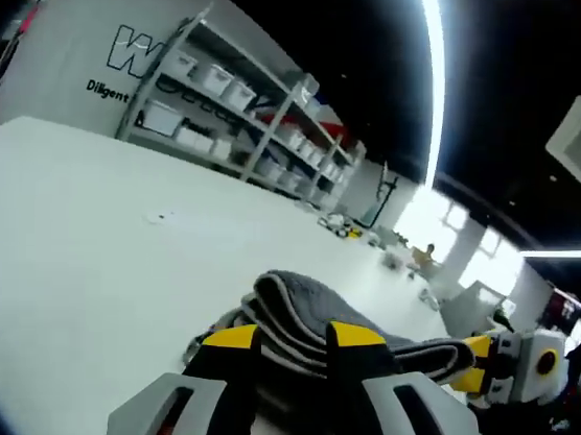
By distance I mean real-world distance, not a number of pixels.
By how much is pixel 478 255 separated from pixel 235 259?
6588mm

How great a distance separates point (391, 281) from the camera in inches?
32.20

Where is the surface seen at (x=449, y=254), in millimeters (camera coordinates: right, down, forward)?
(4237, 920, 4731)

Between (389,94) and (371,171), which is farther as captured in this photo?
(371,171)

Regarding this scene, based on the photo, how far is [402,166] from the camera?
5.21 meters

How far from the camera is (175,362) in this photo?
122 millimetres

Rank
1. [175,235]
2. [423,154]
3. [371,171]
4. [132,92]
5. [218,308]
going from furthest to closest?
[371,171], [423,154], [132,92], [175,235], [218,308]

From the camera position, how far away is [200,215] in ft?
1.38

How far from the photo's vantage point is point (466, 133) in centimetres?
257.3

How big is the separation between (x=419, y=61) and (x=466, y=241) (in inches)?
193.03

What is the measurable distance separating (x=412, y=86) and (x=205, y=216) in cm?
318.2

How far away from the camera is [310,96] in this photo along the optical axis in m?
2.72

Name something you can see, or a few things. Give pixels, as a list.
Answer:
- grey folded towel (297, 296)
- white table (78, 240)

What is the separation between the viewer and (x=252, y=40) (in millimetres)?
2172

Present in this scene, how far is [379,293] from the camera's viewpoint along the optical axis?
0.56 metres

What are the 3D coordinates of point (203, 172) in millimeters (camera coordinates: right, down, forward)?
(-356, -186, 848)

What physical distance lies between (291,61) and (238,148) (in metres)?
1.62

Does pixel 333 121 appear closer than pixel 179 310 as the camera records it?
No
